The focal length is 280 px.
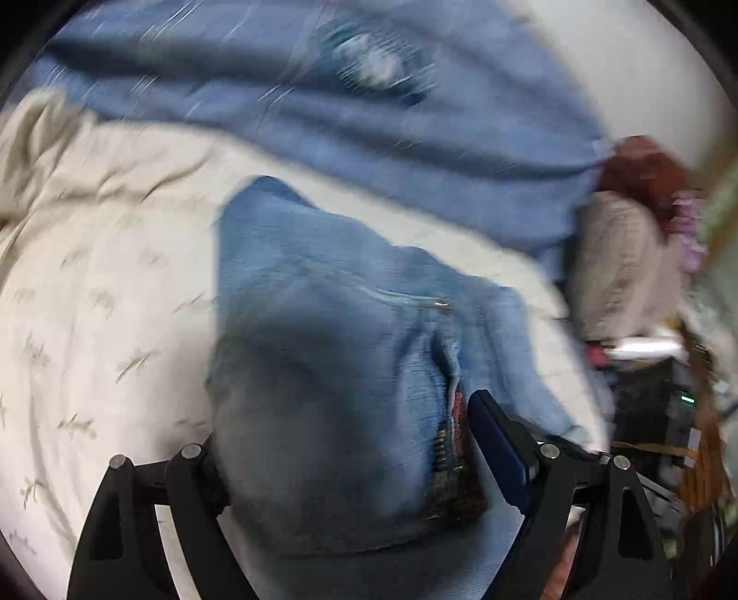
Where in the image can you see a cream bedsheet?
(92,323)

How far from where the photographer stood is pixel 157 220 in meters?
0.160

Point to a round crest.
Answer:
[380,64]

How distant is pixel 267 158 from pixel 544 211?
0.484m

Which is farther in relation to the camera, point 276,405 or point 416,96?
point 416,96

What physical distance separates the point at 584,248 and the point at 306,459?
66.4cm

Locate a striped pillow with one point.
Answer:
(618, 259)

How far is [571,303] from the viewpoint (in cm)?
55.9

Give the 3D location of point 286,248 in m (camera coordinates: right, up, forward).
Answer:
(-0.043, 0.036, 0.141)

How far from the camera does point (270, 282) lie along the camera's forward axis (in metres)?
0.131

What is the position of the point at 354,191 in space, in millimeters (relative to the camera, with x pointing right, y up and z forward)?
(-15, 141, 296)

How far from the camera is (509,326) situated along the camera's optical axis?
178 millimetres

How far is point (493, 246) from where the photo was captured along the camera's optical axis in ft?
1.302

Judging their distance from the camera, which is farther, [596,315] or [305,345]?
[596,315]

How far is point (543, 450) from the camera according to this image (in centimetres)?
6.8

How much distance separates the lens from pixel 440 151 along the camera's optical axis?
12.23 inches

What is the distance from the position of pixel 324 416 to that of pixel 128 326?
12.1 centimetres

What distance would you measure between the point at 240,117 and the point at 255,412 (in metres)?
0.282

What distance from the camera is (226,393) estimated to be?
104mm

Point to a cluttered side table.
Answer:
(669, 393)

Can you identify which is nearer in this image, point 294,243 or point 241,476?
point 241,476
